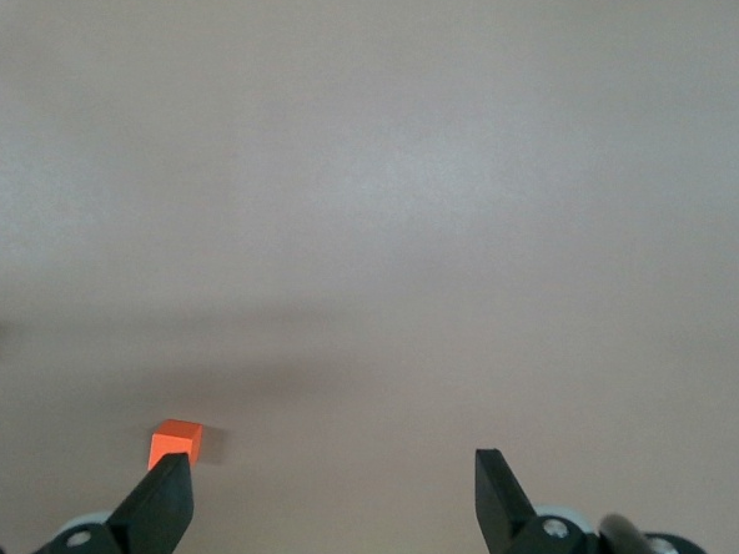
Estimate the distance between the camera and point (8, 351). Reply in plain English. It's 62.3 cm away.
How far is point (522, 211) located from point (312, 336)? Reply in plain English. Somewhere around 32.4 cm.
camera to point (222, 220) distance pls
Reply in plain English. Estimated at 62.3 cm.
Could you tell me how far apart point (372, 110) and point (222, 220) really are? Reply in plain English. About 23.9 cm apart.
If I'm looking through this camera, how far away is point (312, 336)? Reply in plain English. Roughly 64.3 cm.
What's the camera's distance to point (522, 211)? Reply in plain English. 64.3 cm or so.
Report the point-to-point distance between point (316, 287) and point (360, 416). Reply in plain English. Just about 18.6 cm.
